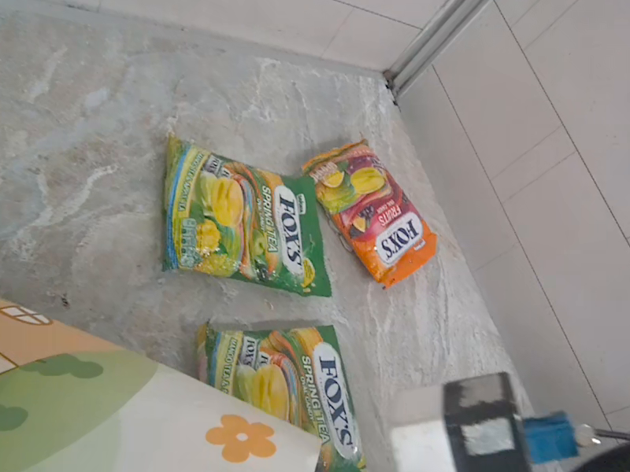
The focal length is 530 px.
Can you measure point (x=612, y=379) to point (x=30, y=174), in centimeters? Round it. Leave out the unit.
65
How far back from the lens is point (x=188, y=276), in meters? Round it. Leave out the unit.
0.46
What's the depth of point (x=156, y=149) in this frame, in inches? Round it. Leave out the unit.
20
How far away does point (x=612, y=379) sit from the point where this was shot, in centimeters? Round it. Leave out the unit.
62
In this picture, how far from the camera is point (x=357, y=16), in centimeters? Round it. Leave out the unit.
69
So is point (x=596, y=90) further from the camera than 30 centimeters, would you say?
Yes
